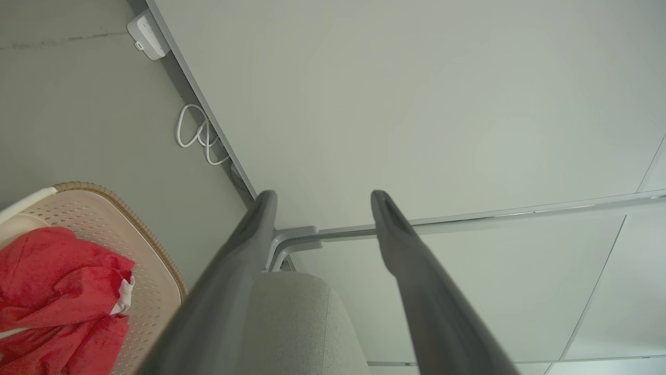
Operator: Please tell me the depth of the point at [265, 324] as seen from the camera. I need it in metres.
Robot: 0.584
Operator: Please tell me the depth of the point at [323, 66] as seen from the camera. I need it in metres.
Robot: 0.607
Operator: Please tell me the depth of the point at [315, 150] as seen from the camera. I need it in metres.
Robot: 0.747
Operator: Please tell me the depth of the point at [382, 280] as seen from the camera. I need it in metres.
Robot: 1.078
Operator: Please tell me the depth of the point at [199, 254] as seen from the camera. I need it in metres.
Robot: 0.685
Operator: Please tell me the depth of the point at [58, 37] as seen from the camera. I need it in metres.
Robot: 0.420
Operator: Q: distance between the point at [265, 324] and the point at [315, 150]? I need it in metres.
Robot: 0.465
